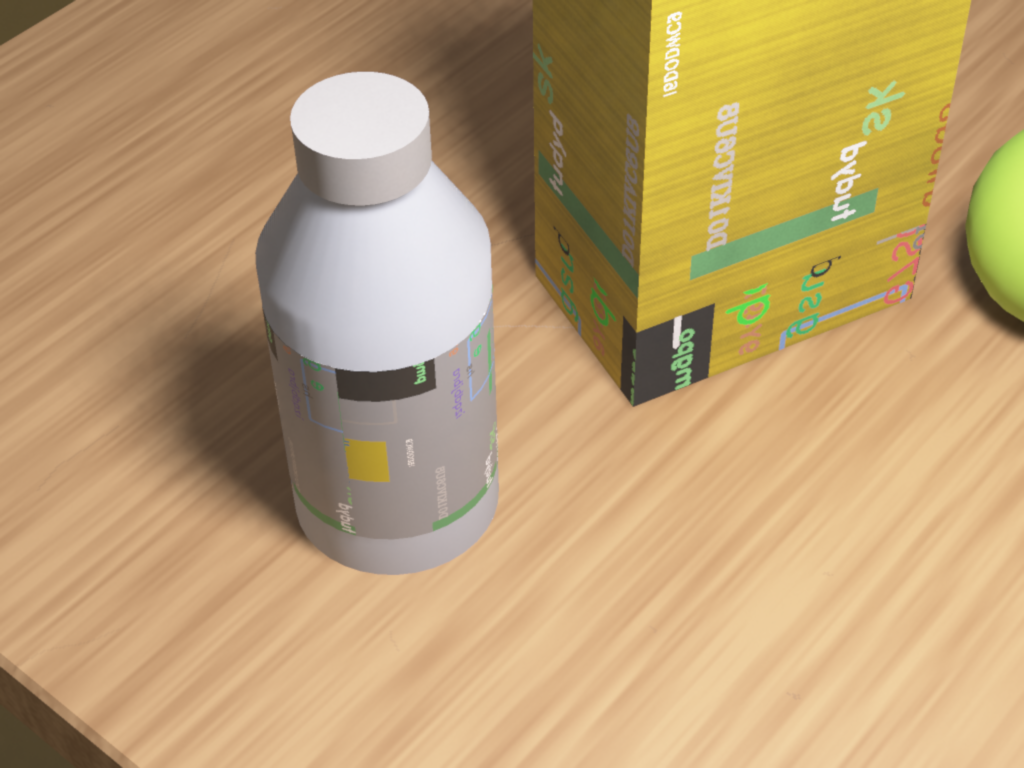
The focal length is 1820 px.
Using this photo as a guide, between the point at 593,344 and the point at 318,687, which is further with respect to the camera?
the point at 593,344

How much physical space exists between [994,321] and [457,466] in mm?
178

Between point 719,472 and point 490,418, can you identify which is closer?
point 490,418

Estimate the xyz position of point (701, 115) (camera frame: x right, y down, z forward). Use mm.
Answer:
(46, -65, 441)

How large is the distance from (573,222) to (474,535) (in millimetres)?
92

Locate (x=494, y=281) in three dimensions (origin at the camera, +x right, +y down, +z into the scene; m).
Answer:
(-0.005, -0.031, 0.545)

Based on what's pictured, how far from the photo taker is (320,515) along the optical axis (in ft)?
1.519

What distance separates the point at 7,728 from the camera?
149.1 centimetres

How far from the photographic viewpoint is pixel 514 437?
19.78 inches

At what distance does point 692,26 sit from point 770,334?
0.121 meters

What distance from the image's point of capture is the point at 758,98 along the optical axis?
44.7 centimetres

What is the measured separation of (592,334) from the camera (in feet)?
1.698

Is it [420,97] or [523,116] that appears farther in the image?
[523,116]

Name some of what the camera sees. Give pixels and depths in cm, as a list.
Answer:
- bottle (380, 333): 40.6 cm

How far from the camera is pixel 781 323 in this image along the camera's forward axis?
0.514 metres

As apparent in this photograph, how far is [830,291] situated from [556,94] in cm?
9.9

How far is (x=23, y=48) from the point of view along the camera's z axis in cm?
62.8

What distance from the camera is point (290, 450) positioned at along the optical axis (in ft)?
1.499
